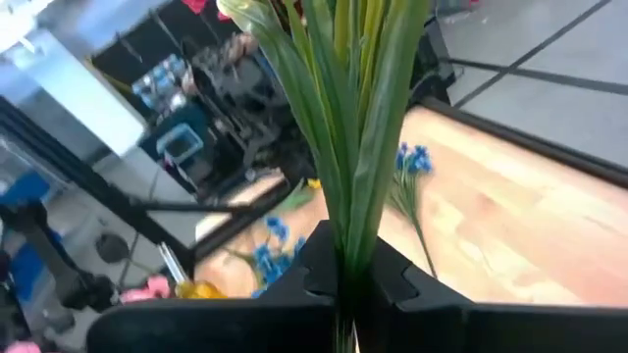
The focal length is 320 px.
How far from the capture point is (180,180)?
2.667 m

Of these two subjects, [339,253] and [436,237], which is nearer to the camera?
[339,253]

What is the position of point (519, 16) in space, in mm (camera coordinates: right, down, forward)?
(1559, -1240, 2389)

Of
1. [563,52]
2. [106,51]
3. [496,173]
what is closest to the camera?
[496,173]

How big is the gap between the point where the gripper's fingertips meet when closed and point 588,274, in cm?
41.7

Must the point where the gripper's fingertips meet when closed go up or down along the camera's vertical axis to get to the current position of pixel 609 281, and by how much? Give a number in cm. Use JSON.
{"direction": "down", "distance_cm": 9.8}

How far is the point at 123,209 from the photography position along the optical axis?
69.8cm

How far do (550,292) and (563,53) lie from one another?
82.74 inches

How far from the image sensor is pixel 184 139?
2481 mm

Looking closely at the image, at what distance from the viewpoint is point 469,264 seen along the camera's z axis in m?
0.452

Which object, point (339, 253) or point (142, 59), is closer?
point (339, 253)

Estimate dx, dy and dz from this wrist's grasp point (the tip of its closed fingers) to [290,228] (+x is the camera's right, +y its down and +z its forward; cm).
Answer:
(-6.5, 9.6, 61.6)

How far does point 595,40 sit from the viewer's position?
1.801 metres

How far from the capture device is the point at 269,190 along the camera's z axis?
0.857 meters

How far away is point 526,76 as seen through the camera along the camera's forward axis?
6.198 ft

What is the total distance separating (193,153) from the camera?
8.521ft

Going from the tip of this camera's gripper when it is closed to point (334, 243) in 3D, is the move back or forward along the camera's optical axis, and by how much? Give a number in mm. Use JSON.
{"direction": "back", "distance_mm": 23}

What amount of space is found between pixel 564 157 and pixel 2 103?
95.1cm

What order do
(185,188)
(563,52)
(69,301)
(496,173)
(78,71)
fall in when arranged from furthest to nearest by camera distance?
(78,71)
(185,188)
(563,52)
(69,301)
(496,173)

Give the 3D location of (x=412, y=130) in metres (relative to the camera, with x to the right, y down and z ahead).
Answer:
(0.231, -0.113, 0.749)

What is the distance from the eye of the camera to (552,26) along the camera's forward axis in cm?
209.5

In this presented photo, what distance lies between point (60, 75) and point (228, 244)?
4.779 meters

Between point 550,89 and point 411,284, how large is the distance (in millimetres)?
2134

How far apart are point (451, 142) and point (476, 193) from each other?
0.513ft

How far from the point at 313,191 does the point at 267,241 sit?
0.163m

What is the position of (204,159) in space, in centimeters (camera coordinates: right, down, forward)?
(-93.1, -16.5, 267.6)
